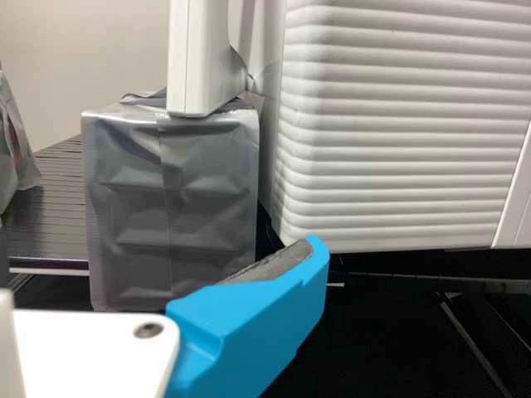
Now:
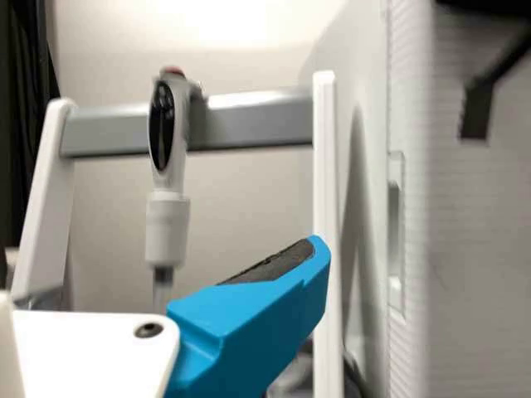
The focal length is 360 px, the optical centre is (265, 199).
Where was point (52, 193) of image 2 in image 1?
out of view
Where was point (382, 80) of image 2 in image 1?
out of view
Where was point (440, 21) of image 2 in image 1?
out of view
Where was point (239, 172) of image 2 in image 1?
out of view
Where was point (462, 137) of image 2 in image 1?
out of view
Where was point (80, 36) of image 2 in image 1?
out of view
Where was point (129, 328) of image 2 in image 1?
on the gripper
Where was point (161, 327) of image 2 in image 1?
on the gripper
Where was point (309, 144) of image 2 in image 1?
out of view
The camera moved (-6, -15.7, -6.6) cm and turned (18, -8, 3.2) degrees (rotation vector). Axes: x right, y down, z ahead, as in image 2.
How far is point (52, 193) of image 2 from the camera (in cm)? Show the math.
Same point in image 1: out of view, so can't triangulate
Estimated depth ≈ 35.3 cm
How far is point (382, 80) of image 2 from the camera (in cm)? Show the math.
Same point in image 1: out of view, so can't triangulate
Estimated depth ≈ 26.4 cm
